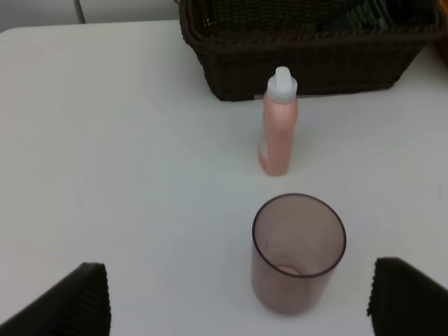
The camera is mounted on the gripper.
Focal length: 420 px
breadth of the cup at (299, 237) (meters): 0.064
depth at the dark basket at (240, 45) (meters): 0.442
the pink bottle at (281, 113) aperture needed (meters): 0.032
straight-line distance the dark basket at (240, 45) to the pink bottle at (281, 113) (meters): 0.094
